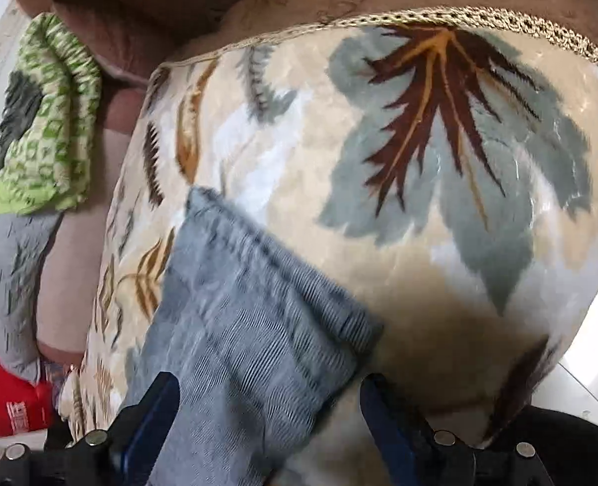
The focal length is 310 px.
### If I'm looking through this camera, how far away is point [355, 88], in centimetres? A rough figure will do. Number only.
14

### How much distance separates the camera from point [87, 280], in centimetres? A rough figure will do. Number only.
62

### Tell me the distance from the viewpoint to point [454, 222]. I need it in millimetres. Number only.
101

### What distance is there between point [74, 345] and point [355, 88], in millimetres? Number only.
907

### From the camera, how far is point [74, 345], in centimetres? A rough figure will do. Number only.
65

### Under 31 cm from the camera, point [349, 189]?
yes

